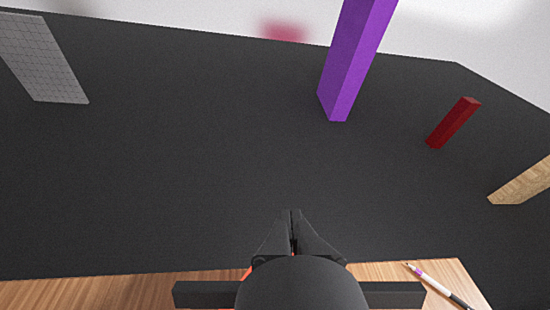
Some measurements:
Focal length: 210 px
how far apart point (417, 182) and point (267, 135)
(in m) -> 1.31
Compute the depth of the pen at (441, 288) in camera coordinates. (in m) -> 0.26
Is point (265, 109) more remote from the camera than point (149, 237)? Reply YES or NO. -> YES
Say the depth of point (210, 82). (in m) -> 2.44
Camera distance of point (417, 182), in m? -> 1.69
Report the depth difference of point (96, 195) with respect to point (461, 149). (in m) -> -0.89
